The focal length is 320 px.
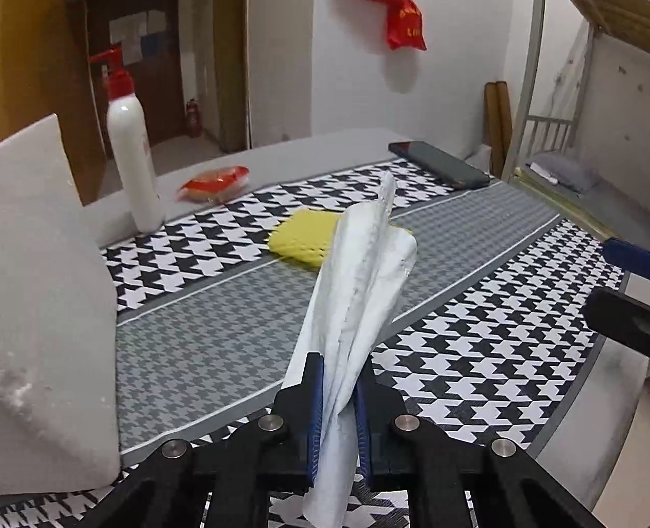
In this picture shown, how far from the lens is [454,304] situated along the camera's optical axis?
225 millimetres

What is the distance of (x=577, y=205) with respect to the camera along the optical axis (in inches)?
39.70

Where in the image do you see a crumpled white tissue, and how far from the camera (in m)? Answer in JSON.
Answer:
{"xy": [365, 272], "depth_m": 0.119}

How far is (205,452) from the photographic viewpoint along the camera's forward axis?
0.222 feet

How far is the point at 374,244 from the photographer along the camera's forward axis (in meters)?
0.127

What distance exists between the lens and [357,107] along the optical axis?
4.497 feet

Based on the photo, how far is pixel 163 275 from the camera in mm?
250

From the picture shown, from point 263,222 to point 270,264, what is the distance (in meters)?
0.069

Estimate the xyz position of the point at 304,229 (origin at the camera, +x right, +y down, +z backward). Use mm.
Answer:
(-18, -29, -269)

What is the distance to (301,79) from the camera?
124.6cm

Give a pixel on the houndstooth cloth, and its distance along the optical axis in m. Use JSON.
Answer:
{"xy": [463, 358], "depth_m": 0.187}

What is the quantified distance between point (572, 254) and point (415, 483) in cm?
35.1

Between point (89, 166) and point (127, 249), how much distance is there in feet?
8.508

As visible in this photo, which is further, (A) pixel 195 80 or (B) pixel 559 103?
(A) pixel 195 80

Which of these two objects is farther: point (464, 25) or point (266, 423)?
point (464, 25)

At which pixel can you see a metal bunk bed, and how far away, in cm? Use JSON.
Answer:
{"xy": [536, 51], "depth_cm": 82.9}

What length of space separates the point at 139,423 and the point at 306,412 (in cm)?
13.5

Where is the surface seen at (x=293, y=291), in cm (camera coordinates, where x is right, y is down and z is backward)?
(-2.4, 2.1, -23.6)

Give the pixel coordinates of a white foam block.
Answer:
(12, 313)

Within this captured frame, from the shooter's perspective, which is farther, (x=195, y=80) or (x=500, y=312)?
(x=195, y=80)

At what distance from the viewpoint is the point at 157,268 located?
0.257 metres
